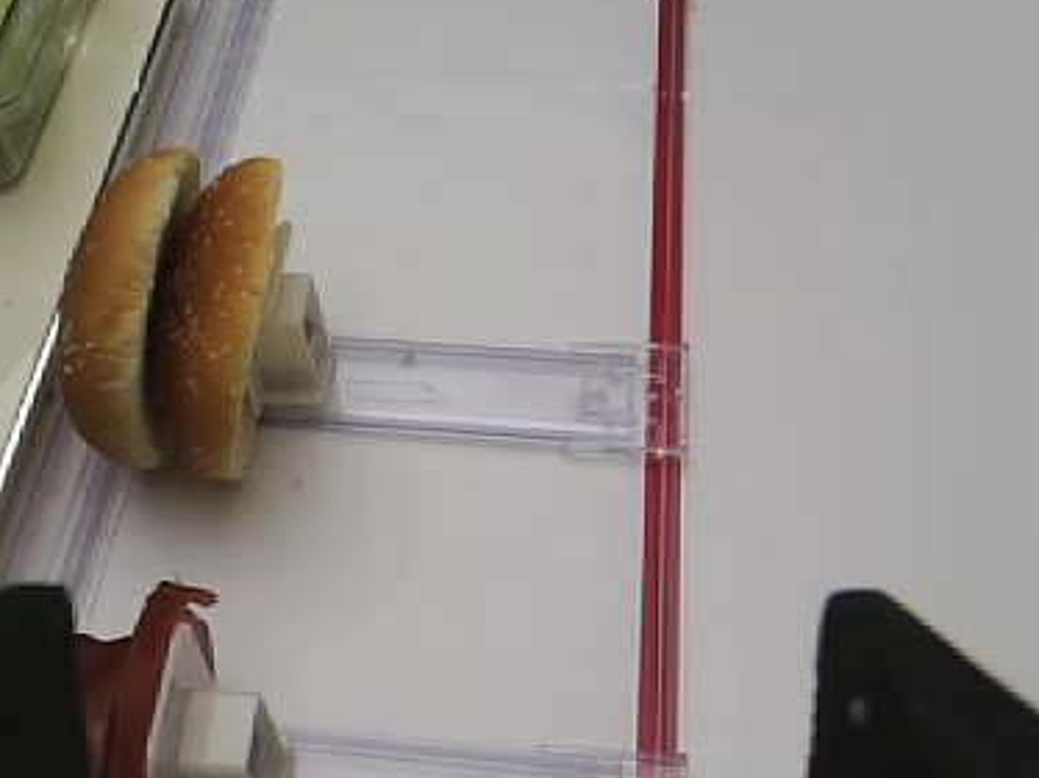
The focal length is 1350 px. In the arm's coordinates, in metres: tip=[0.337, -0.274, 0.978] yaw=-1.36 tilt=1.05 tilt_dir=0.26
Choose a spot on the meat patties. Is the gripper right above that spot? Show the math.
Meat patties: pixel (123, 759)
Spot straight below the gripper: below the image
Offset right in the image ≈ -0.082 m
Offset up in the image ≈ 0.058 m
Image right, in the arm's axes = (cos(yaw), sin(yaw)) = (cos(-1.36), sin(-1.36)) = (0.209, -0.978)
Image up, in the arm's axes = (-sin(yaw), cos(yaw)) = (0.978, 0.209)
Move = offset right × image right + offset up × image up = -0.082 × (0.209, -0.978) + 0.058 × (0.978, 0.209) = (0.040, 0.092) m
Goal = tip + move = (0.337, -0.274) + (0.040, 0.092) = (0.377, -0.182) m
Distance to move = √(0.040² + 0.092²) = 0.100 m
Lined up (within 0.02 m)? 0.100 ≥ 0.02, so no
